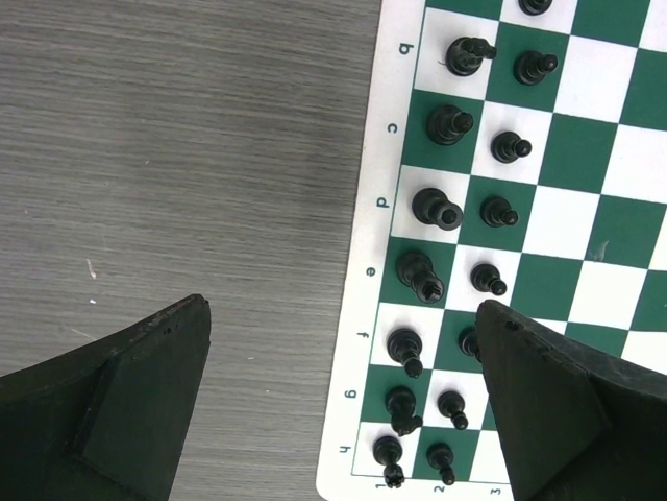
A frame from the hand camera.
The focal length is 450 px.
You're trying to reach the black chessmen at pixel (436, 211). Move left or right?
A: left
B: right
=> B
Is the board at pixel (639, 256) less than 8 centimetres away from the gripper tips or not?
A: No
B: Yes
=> A
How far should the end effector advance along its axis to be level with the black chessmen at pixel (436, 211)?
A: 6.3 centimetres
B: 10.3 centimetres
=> A
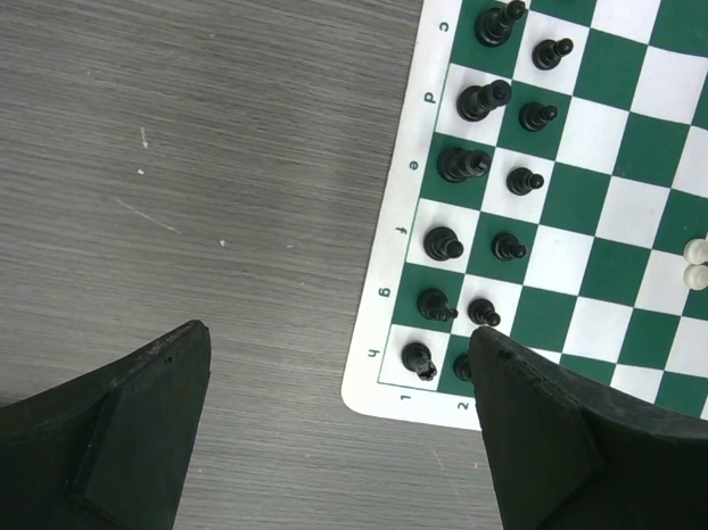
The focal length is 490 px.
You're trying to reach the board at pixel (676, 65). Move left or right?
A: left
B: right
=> B
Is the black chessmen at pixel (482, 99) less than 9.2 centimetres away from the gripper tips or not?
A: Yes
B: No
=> B
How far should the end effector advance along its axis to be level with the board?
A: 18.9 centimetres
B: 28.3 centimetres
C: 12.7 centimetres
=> A
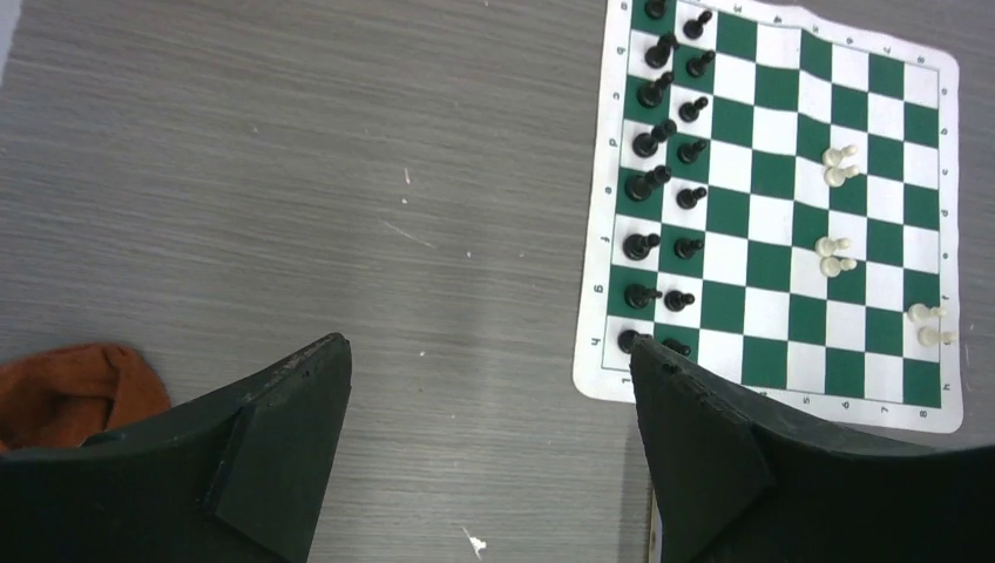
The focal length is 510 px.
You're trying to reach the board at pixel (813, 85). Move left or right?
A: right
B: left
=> A
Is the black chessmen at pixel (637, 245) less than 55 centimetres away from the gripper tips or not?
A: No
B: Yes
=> B
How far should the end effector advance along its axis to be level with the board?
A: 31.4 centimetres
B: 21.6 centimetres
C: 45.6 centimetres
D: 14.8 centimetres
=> A
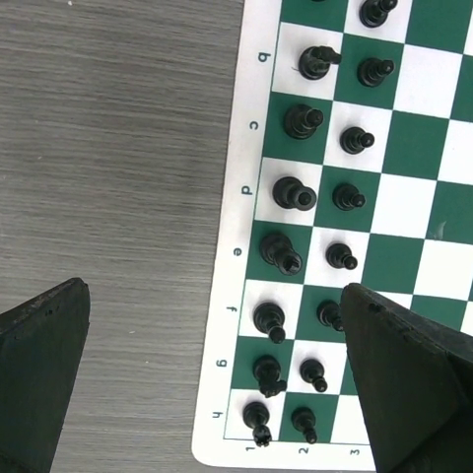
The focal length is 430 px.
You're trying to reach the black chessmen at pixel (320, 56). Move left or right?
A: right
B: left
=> A
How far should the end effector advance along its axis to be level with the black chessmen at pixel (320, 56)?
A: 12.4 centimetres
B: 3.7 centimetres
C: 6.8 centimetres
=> A
